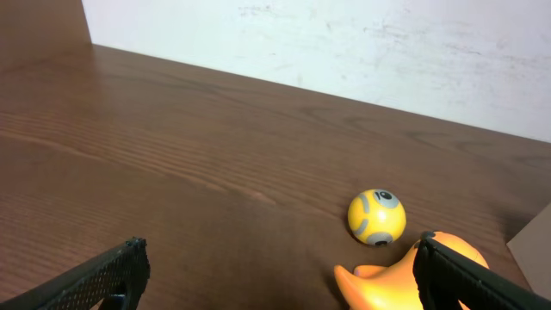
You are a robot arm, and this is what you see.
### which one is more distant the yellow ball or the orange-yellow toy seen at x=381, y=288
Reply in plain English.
I think the yellow ball.

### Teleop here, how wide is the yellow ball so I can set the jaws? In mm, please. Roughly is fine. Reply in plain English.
About 56 millimetres across.

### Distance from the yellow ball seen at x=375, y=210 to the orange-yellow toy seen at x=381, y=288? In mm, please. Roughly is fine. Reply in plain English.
Roughly 85 millimetres.

